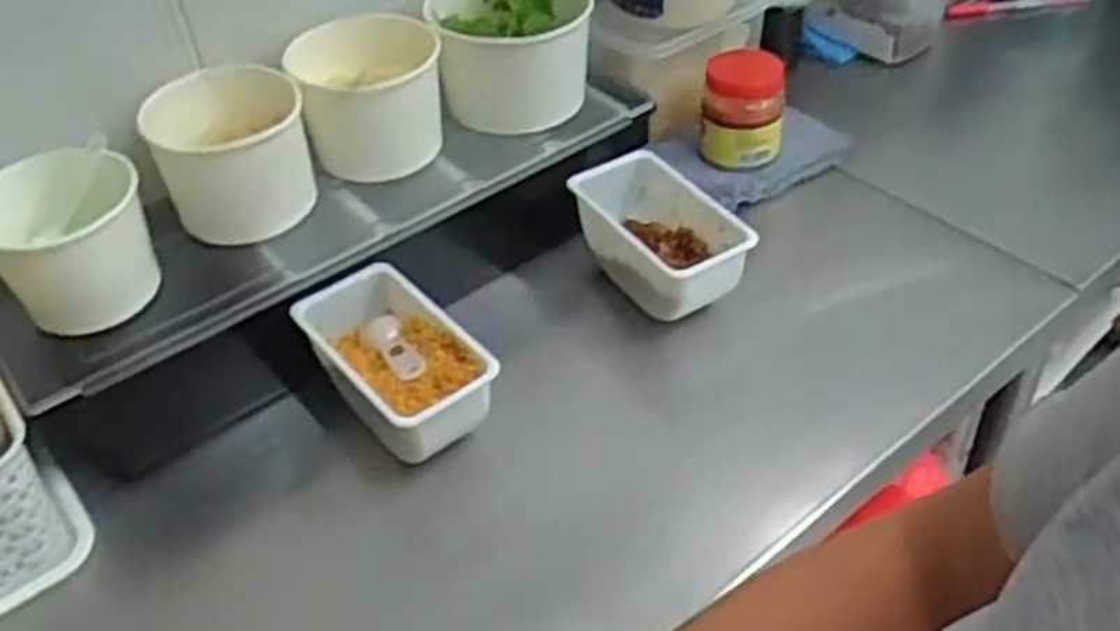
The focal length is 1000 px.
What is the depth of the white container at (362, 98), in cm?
72.3
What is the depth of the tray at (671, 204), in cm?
73.2
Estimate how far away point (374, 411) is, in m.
0.615
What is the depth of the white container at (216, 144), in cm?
67.3
